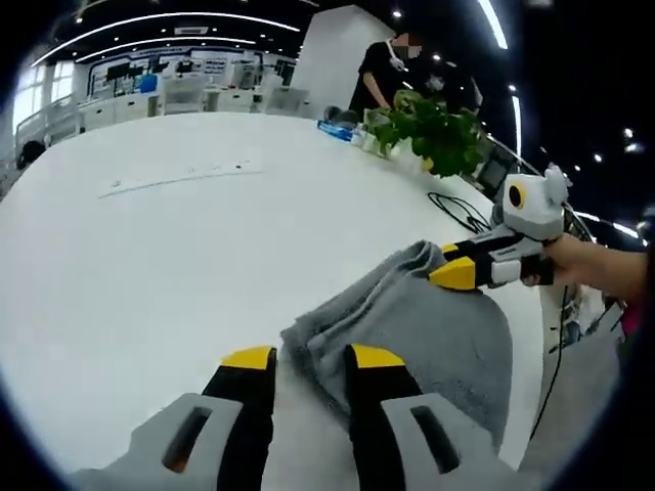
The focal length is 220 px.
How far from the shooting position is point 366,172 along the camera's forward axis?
1.645ft

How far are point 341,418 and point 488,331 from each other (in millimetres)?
146

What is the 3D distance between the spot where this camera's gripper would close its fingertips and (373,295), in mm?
52

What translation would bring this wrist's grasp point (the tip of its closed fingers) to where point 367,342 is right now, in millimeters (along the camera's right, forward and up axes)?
(31, 1, -9)

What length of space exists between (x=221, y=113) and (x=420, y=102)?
0.707m

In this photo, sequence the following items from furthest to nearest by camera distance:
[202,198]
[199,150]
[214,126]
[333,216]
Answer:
[214,126] → [199,150] → [333,216] → [202,198]

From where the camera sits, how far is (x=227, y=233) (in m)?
0.202

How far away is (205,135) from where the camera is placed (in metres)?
0.416

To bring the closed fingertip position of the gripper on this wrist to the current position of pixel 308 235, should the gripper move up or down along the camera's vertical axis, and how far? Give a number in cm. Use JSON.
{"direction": "up", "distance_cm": 6.4}

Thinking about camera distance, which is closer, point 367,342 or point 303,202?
point 367,342

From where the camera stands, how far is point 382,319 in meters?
0.144

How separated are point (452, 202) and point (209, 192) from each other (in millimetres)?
679

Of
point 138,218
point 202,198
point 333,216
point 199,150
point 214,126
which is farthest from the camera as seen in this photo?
point 214,126

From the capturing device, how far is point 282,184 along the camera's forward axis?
0.315 m

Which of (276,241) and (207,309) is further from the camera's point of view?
(276,241)

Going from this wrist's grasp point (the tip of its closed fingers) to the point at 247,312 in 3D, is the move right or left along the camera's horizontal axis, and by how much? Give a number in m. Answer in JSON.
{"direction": "left", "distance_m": 0.053}

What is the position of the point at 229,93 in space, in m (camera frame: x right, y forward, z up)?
(-1.056, 1.822, 1.755)

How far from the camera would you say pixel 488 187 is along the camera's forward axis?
458.8 centimetres

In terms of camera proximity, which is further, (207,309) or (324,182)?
(324,182)

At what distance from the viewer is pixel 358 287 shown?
158 mm

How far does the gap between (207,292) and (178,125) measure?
595 millimetres

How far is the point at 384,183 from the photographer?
1.564ft

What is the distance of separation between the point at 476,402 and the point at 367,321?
0.109 metres

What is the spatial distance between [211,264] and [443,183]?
36.09 inches

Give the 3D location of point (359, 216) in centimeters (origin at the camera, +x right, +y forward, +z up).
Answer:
(5.4, 31.3, 4.7)

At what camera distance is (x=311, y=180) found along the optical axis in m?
0.360

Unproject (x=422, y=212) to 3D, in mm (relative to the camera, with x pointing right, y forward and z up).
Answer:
(211, 422, 77)
